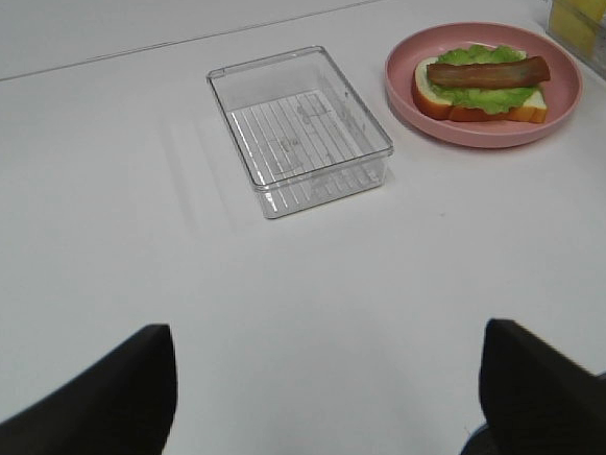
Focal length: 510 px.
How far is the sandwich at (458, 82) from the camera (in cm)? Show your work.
Actual size ≈ 13.1 cm
Edges: (413, 82), (539, 84)
Apparent size = √((539 − 413)² + (84 − 82)²) = 126 px
Depth = focal length × actual size ÷ apparent size = 510 × 13.1 ÷ 126 = 53.0 cm
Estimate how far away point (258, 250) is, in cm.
45.2
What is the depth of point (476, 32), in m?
0.630
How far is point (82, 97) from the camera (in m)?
0.605
